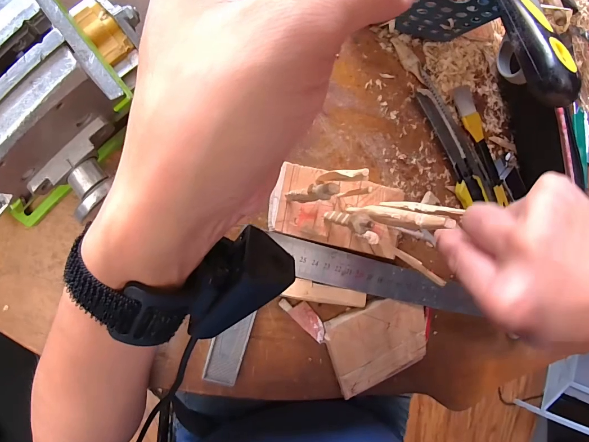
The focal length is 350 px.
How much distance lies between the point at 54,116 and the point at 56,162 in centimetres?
2.6

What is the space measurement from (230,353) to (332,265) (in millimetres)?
105

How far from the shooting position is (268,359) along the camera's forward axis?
26.4 centimetres

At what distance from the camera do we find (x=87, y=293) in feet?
0.36

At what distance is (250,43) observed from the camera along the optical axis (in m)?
0.07

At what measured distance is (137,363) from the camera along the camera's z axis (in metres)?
0.18

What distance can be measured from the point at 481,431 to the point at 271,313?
1.96 meters

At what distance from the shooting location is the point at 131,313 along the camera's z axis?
116mm

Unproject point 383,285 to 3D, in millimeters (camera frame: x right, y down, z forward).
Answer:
(75, 54, 281)

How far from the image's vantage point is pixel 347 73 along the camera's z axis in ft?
0.90

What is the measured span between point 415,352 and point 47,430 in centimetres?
31.3

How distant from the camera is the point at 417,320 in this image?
293mm

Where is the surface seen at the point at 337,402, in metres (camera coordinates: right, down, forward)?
(0.061, 0.244, 0.418)

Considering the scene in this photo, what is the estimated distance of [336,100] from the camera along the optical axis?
27.2 cm

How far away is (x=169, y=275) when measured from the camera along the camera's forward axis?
0.393 feet

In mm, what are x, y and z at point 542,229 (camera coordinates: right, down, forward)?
(106, 4, 118)

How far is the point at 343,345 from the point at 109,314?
20.4cm
